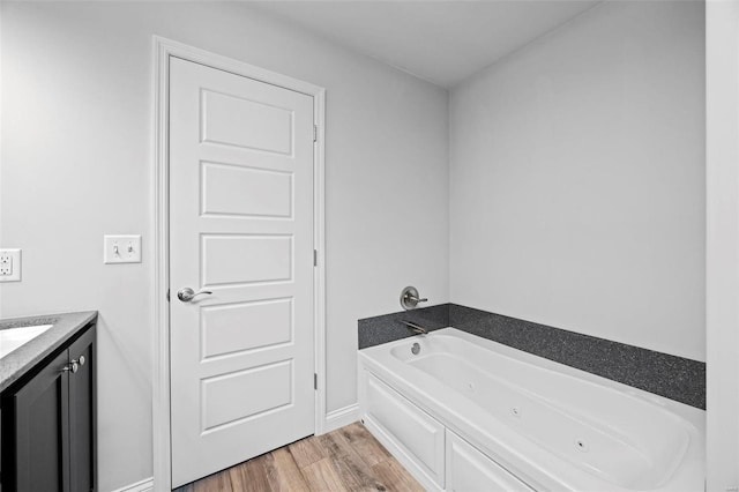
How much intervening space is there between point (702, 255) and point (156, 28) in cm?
270

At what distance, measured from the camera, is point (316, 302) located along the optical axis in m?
2.02

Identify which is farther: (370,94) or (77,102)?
(370,94)

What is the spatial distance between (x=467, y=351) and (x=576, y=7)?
2.18 meters

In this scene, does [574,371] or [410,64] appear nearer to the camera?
[574,371]

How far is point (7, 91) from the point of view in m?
1.27

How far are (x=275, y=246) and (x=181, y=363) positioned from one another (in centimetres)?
75

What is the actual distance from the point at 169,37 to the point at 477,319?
8.33 feet

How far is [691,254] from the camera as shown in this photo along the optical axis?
4.76 feet

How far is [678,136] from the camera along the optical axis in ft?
4.87

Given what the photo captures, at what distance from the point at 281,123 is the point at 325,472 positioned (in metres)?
1.93

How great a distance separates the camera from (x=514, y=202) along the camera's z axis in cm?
219

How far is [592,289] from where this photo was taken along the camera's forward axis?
179 cm

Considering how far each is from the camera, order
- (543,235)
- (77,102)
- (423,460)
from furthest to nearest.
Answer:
1. (543,235)
2. (423,460)
3. (77,102)

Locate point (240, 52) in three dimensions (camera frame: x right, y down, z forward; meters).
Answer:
(-0.70, -1.05, 1.75)

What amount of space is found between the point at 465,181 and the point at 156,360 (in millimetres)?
2296

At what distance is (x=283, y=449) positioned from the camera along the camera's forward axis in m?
1.89

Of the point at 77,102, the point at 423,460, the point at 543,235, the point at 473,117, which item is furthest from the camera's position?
the point at 473,117

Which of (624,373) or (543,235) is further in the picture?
(543,235)

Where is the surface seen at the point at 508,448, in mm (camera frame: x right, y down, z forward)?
(525, 765, 1222)

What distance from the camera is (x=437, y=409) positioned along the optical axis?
1.54 meters

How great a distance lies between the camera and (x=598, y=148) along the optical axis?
1750 millimetres

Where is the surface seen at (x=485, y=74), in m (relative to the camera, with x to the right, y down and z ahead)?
(0.85, -1.26, 2.37)
